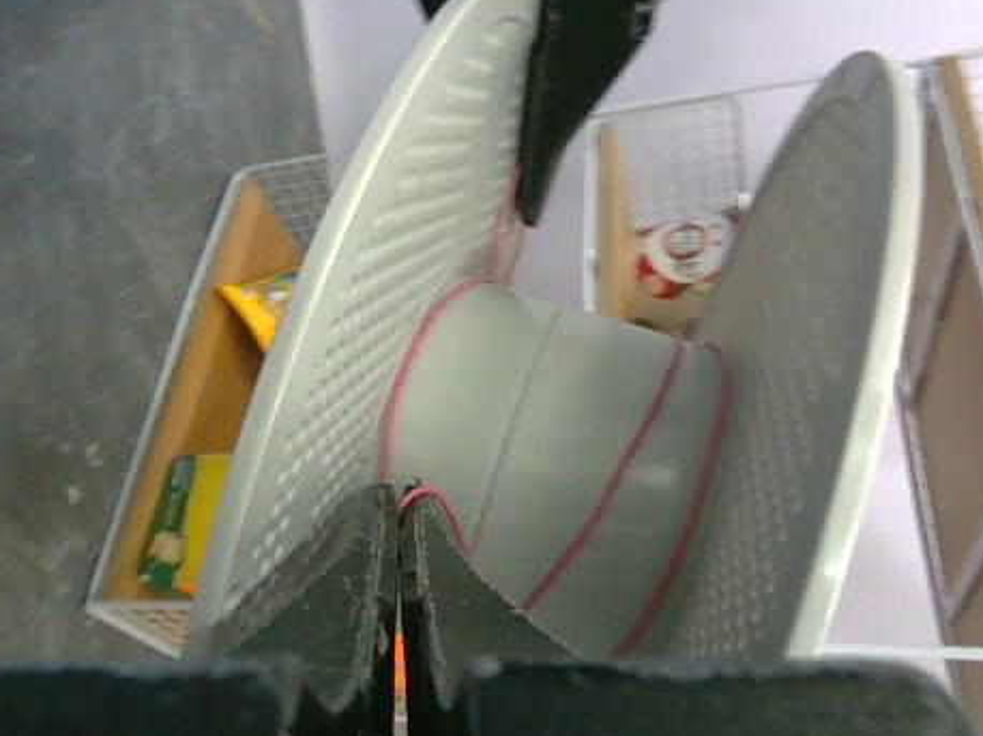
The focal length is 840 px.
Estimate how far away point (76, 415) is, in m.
0.413
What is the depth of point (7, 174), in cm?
38.2
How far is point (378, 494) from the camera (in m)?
0.139
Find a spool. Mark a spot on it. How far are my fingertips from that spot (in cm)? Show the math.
Where the fingertips would meet: at (395, 507), depth: about 14.9 cm
Spool: at (653, 490), depth: about 16.3 cm
Forward = object depth - fingertip depth = 16.3 - 14.9 = 1.4 cm
Right of the fingertips: about 5.0 cm
Down from the fingertips: about -0.2 cm
Total distance = sqrt(forward^2 + right^2 + down^2) = sqrt(1.4^2 + 5.0^2 + (-0.2)^2) = 5.2 cm
